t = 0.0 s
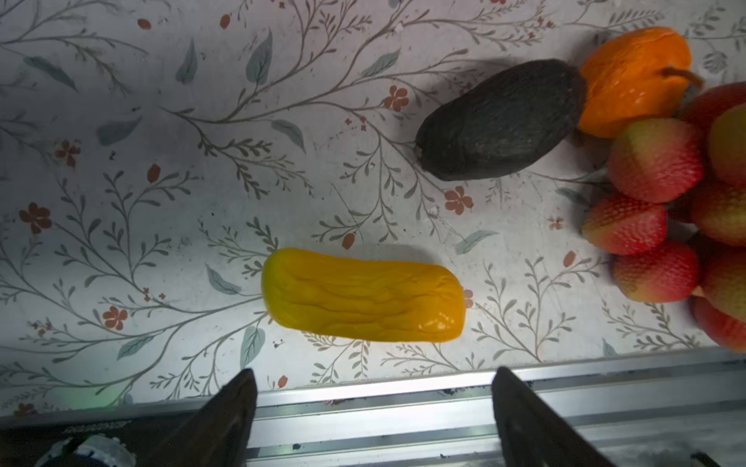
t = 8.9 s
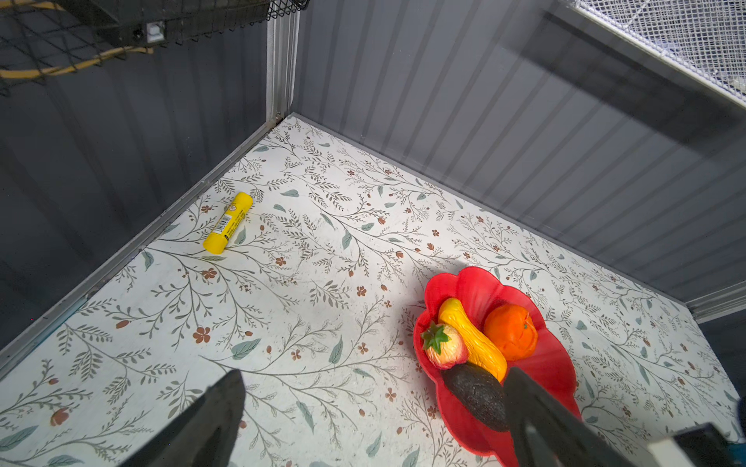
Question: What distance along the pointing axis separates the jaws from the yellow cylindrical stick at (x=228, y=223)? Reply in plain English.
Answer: Roughly 277 millimetres ahead of the tips.

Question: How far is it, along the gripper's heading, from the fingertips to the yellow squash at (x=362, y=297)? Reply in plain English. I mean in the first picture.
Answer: It's 49 millimetres.

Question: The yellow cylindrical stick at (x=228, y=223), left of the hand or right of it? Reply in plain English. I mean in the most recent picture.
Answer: Left!

